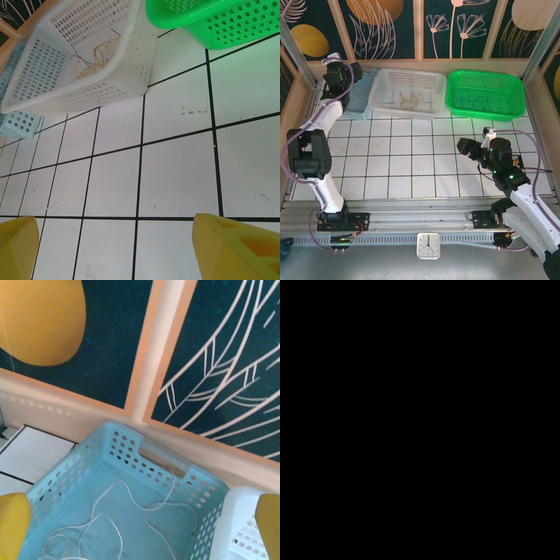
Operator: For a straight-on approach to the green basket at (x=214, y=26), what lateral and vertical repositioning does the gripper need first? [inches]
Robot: 4.3 to the right, 2.9 up
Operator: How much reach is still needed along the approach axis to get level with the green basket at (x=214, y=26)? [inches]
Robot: 8.2
